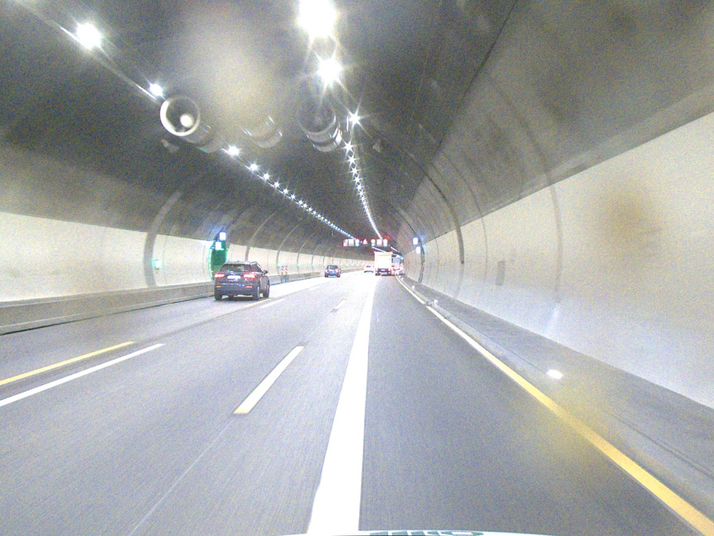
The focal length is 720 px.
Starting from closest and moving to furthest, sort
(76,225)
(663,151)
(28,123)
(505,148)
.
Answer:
1. (663,151)
2. (505,148)
3. (28,123)
4. (76,225)

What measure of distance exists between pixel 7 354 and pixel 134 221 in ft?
78.0

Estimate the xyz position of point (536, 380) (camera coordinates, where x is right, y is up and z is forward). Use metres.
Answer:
(2.45, -1.46, 9.74)

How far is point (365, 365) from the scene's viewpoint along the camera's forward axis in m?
11.6

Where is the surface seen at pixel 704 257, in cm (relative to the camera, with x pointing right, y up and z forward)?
(406, 12, 826)

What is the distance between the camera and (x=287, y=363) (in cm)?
1182

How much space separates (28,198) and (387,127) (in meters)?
13.4

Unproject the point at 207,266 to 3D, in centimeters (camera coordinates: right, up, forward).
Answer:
(-1143, 11, 5576)

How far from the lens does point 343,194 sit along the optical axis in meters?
72.0

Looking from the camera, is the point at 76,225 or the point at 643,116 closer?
the point at 643,116

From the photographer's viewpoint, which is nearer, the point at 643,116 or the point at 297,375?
the point at 643,116

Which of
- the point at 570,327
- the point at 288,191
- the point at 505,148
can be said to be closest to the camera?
the point at 570,327

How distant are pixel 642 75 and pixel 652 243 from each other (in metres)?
2.25

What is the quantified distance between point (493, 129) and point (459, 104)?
1505 mm

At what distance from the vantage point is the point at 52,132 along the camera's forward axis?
2437 cm

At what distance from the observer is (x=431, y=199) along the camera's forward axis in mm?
36159

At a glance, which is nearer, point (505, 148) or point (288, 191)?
point (505, 148)

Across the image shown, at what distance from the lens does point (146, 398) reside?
29.2 ft

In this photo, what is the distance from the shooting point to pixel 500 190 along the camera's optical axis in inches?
784

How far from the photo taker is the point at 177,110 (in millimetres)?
28089

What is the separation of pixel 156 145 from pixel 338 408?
2653 cm

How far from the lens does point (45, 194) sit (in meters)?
27.2

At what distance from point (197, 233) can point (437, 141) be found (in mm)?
30337
